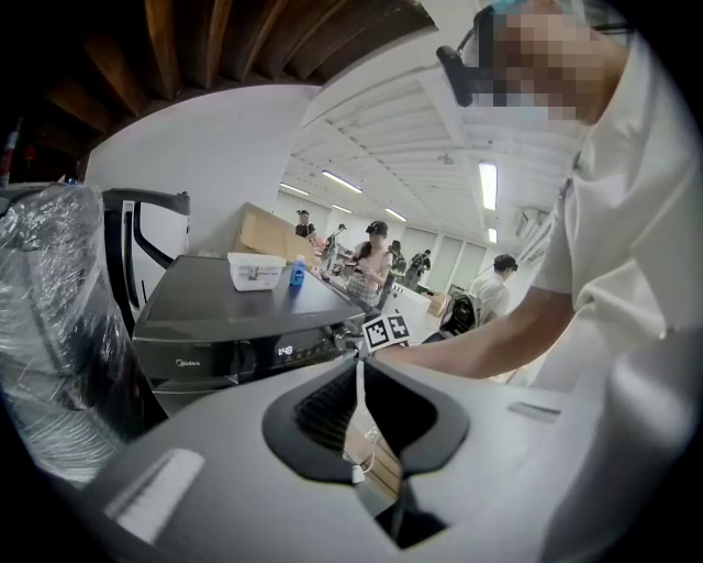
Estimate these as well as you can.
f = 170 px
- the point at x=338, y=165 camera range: 351 centimetres
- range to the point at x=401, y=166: 270 centimetres
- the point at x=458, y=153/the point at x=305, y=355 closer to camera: The point at x=305, y=355
